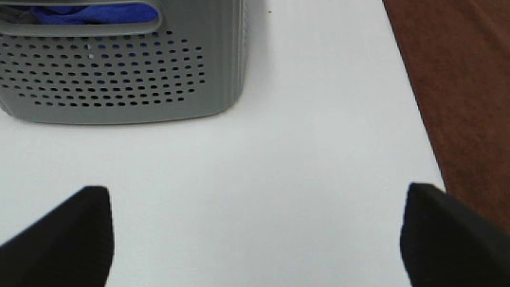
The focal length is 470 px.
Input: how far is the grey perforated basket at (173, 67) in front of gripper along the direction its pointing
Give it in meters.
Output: 0.270 m
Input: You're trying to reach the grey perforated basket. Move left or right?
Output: left
